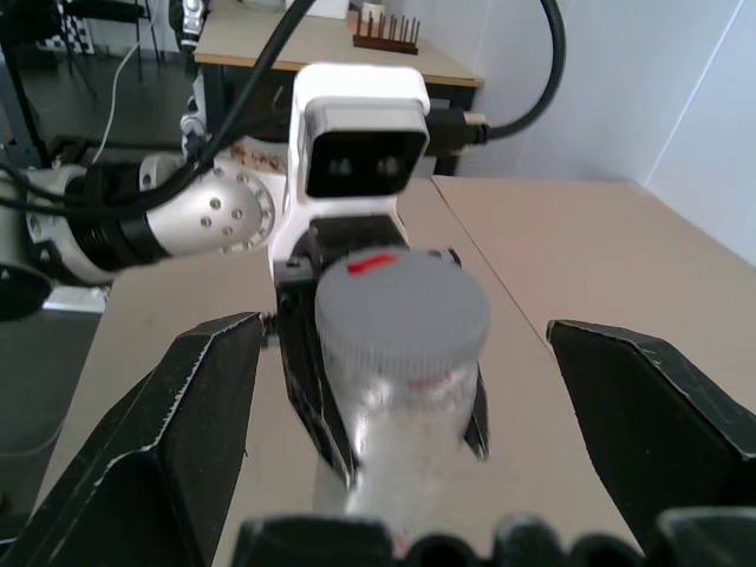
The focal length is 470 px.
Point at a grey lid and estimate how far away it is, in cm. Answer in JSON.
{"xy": [408, 315], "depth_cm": 12.0}
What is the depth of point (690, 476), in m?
0.06
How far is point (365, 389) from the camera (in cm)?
11.7
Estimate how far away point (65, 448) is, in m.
0.29
